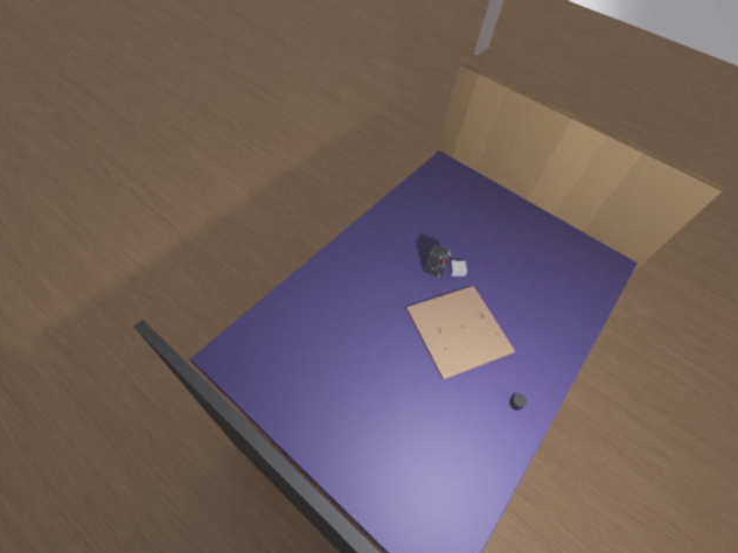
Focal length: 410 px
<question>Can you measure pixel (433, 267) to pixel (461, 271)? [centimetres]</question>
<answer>8.3</answer>
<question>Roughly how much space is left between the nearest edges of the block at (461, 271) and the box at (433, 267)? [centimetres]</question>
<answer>1.8</answer>
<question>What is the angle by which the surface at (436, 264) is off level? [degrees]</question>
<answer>90</answer>
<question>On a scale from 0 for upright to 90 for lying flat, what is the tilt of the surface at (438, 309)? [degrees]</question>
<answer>90</answer>
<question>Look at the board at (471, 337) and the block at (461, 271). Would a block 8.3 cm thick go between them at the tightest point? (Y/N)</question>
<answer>N</answer>
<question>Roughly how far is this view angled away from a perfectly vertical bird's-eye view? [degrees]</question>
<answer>35</answer>
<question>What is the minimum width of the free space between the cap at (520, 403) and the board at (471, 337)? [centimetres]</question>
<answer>9.5</answer>
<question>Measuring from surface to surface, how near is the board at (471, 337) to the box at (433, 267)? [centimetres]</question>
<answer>5.6</answer>
